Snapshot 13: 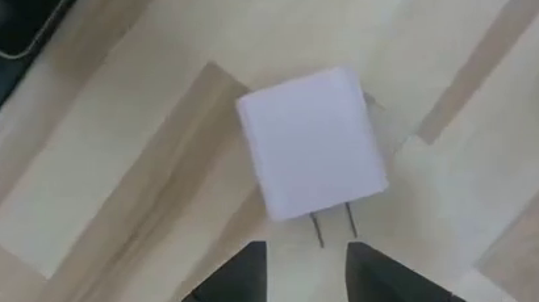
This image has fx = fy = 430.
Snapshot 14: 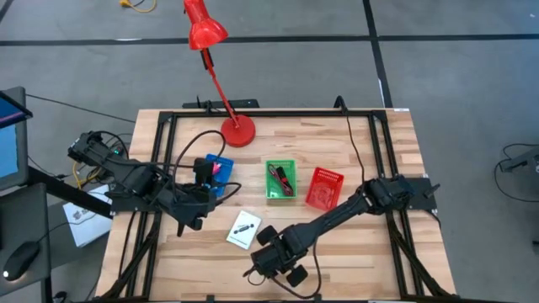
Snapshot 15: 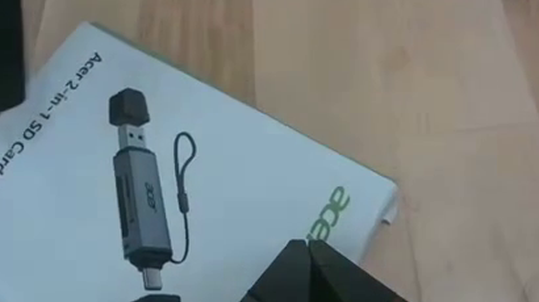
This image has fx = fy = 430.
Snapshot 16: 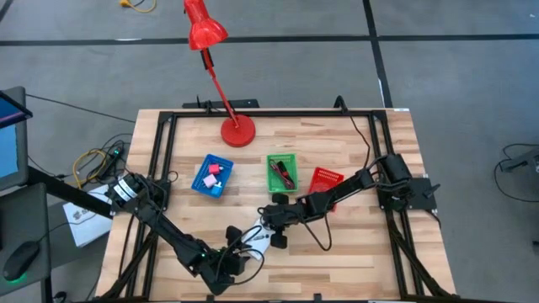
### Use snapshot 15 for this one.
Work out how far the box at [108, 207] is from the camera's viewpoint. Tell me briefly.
Approximately 4.5 inches.

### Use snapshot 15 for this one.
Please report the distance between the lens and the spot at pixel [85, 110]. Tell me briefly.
Maybe 5.1 inches.

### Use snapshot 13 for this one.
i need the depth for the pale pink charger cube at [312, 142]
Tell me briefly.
About 5.5 inches.

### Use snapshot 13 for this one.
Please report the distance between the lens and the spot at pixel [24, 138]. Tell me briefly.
Somewhere near 6.6 inches.

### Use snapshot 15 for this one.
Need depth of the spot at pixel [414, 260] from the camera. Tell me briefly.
Maybe 4.0 inches.

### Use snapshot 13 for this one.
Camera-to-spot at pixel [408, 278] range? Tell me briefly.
Roughly 3.2 inches.

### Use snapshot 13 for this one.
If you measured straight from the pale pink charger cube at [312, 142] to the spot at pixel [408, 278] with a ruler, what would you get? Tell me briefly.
2.6 inches or so.

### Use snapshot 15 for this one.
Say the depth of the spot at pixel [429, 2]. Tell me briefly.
Depth: 5.2 inches.

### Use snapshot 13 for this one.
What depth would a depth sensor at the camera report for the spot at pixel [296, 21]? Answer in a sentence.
I'd estimate 6.5 inches.

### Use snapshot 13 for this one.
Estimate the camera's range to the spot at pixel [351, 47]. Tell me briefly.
Looks like 6.5 inches.

